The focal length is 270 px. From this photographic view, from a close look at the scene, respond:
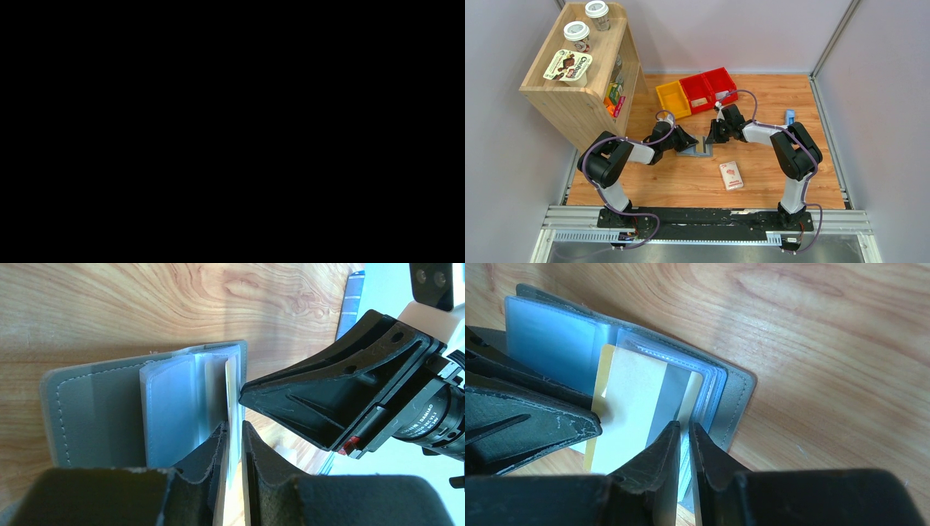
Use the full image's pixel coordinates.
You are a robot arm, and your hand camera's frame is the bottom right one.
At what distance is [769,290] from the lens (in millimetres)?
120

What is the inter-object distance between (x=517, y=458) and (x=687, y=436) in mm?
92

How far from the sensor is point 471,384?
121mm

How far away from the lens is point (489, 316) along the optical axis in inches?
10.23

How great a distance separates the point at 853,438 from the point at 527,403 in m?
0.15

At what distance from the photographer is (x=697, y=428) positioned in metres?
0.13

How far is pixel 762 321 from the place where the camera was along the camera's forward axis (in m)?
0.12

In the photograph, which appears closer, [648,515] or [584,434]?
[648,515]

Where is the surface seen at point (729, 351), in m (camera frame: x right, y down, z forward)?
(0.016, -0.022, 0.137)

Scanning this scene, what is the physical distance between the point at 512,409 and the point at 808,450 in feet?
0.47

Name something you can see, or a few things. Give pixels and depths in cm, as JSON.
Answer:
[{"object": "credit card", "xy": [631, 403], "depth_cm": 15.0}]

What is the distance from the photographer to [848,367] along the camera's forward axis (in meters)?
0.11

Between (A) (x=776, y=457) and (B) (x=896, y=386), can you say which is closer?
(B) (x=896, y=386)

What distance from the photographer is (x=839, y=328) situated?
11.0 cm

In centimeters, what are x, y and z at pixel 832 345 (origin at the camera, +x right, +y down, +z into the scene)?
(5.5, -2.0, 11.3)

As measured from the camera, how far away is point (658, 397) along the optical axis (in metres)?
0.15

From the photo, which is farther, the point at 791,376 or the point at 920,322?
the point at 791,376

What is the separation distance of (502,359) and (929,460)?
204 mm
